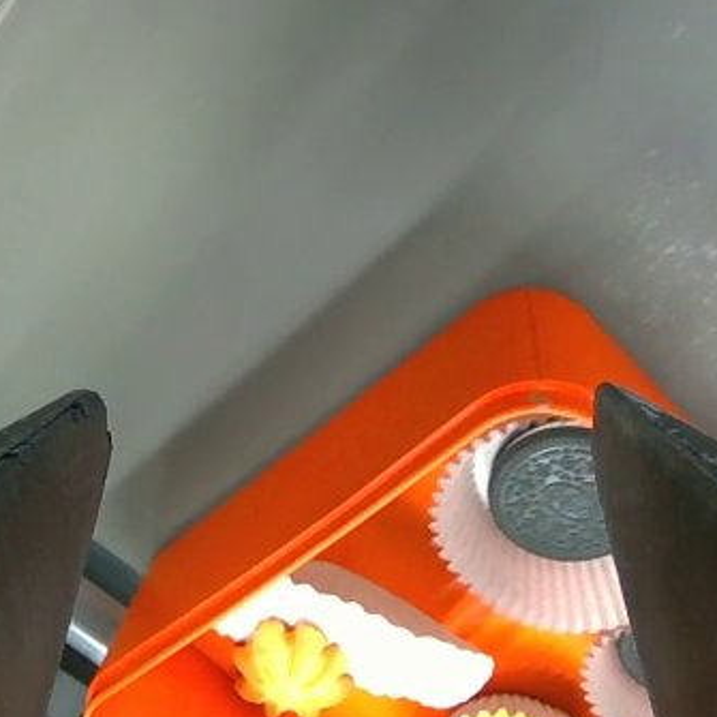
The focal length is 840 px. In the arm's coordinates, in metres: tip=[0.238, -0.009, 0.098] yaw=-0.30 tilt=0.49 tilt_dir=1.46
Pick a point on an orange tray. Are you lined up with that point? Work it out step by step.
Orange tray: at (330, 482)
Spot straight below the gripper: (380, 251)
Offset right in the image ≈ -0.009 m
Offset up in the image ≈ -0.051 m
Image right, in the arm's axes = (cos(yaw), sin(yaw)) = (cos(-0.30), sin(-0.30)) = (0.955, -0.296)
Image up, in the arm's axes = (-sin(yaw), cos(yaw)) = (0.296, 0.955)
Move = offset right × image right + offset up × image up = -0.009 × (0.955, -0.296) + (-0.051) × (0.296, 0.955) = (-0.024, -0.046) m
New position = tip + move = (0.238, -0.009) + (-0.024, -0.046) = (0.214, -0.055) m
Distance to move = √((-0.024)² + (-0.046)²) = 0.052 m
Lined up (within 0.02 m)? 0.052 ≥ 0.02, so no
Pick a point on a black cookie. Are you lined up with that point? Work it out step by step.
Black cookie: at (555, 499)
Spot straight below the gripper: (380, 251)
Offset right in the image ≈ 0.051 m
Offset up in the image ≈ -0.068 m
Image right, in the arm's axes = (cos(yaw), sin(yaw)) = (cos(-0.30), sin(-0.30)) = (0.955, -0.296)
Image up, in the arm's axes = (-sin(yaw), cos(yaw)) = (0.296, 0.955)
Move = offset right × image right + offset up × image up = 0.051 × (0.955, -0.296) + (-0.068) × (0.296, 0.955) = (0.029, -0.080) m
New position = tip + move = (0.238, -0.009) + (0.029, -0.080) = (0.267, -0.089) m
Distance to move = √(0.029² + (-0.080)²) = 0.085 m
Lined up (within 0.02 m)? 0.085 ≥ 0.02, so no
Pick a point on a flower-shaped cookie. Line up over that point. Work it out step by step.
Flower-shaped cookie: at (292, 673)
Spot straight below the gripper: (380, 251)
Offset right in the image ≈ -0.028 m
Offset up in the image ≈ -0.147 m
Image right, in the arm's axes = (cos(yaw), sin(yaw)) = (cos(-0.30), sin(-0.30)) = (0.955, -0.296)
Image up, in the arm's axes = (-sin(yaw), cos(yaw)) = (0.296, 0.955)
Move = offset right × image right + offset up × image up = -0.028 × (0.955, -0.296) + (-0.147) × (0.296, 0.955) = (-0.070, -0.132) m
New position = tip + move = (0.238, -0.009) + (-0.070, -0.132) = (0.168, -0.141) m
Distance to move = √((-0.070)² + (-0.132)²) = 0.149 m
Lined up already (within 0.02 m)? 0.149 ≥ 0.02, so no
